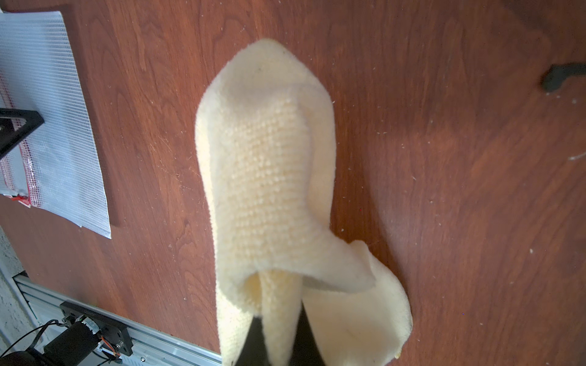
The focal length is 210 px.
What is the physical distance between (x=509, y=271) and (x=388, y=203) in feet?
0.295

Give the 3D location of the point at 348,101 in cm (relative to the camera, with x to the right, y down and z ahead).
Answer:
(4.4, -5.2, 14.3)

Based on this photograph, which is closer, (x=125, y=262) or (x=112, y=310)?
(x=125, y=262)

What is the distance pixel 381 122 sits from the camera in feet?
0.461

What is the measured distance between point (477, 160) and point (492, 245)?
5.9 cm

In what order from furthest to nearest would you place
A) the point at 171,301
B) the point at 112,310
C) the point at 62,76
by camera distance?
1. the point at 112,310
2. the point at 171,301
3. the point at 62,76

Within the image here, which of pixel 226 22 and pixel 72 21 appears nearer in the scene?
pixel 226 22

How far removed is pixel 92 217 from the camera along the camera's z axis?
29.8cm

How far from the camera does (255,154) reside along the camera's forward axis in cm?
6.2

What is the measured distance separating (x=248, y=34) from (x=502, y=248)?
22.7 centimetres

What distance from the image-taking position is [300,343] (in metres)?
0.061

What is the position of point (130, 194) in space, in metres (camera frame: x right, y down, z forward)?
(-0.193, 0.016, 0.255)

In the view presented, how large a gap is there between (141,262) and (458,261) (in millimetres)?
367

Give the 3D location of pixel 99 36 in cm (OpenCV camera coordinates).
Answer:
(-17.9, -13.0, 19.7)

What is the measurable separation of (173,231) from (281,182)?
240mm

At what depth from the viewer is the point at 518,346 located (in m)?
0.156

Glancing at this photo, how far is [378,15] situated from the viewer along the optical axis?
0.124 metres

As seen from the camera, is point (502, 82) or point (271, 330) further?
point (502, 82)

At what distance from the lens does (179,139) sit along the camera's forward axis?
20.5 centimetres

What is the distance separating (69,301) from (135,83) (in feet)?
1.649

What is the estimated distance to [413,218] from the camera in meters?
0.153

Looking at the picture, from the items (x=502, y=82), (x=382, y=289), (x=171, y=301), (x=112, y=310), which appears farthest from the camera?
(x=112, y=310)

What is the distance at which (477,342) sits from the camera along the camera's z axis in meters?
0.165
